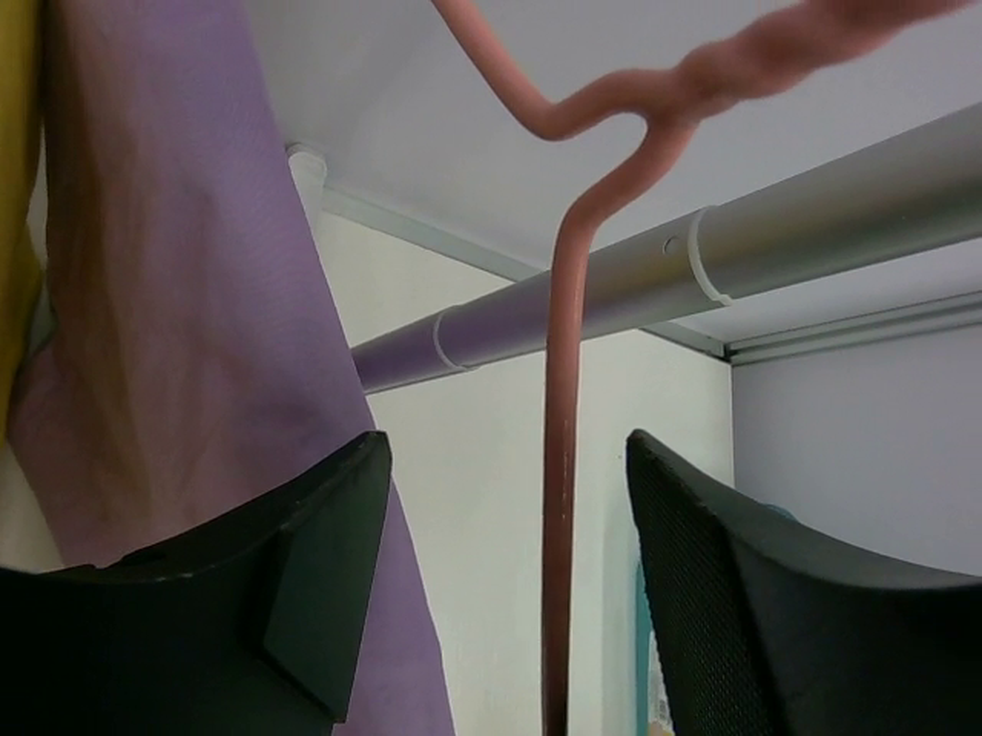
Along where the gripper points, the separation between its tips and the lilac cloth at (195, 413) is 18 mm.
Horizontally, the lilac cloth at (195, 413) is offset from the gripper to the left.
